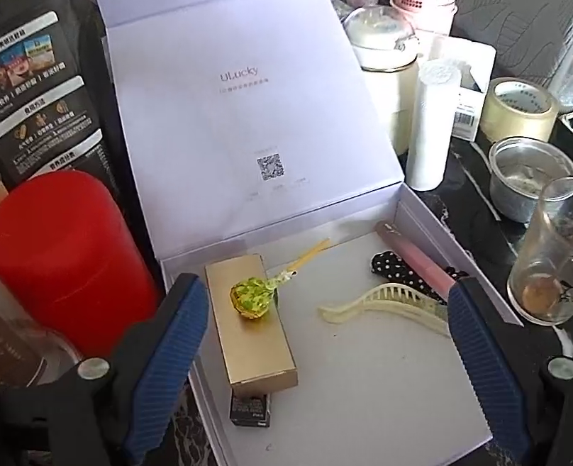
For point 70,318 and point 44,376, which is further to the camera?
point 70,318

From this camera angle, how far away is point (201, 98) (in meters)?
0.36

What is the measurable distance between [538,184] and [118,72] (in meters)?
0.45

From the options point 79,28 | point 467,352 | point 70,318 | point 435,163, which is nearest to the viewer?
point 467,352

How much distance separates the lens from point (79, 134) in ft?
1.02

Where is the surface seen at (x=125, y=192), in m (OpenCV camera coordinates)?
(-0.147, -0.033, 0.378)

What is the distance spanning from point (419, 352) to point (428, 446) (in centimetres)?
7.9

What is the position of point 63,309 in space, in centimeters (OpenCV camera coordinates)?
(-13.5, 5.0, 23.8)

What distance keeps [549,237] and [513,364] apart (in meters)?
0.23

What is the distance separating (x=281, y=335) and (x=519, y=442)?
227 mm

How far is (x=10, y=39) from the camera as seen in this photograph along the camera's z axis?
0.808ft

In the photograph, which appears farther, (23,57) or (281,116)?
(281,116)

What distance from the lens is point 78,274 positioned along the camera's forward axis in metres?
0.24

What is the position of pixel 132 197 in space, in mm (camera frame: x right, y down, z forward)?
(-144, -29, 387)

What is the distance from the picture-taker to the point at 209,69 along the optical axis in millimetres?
362

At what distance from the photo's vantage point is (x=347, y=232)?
1.298ft

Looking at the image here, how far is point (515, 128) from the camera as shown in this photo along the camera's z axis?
0.46 metres

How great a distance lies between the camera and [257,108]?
1.191 ft

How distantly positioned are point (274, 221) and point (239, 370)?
130mm

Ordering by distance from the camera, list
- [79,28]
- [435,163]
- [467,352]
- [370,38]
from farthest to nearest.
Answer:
[435,163] > [370,38] > [79,28] > [467,352]

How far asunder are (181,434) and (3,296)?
0.587 feet

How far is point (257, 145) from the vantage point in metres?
0.36

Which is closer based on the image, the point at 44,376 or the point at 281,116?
the point at 44,376
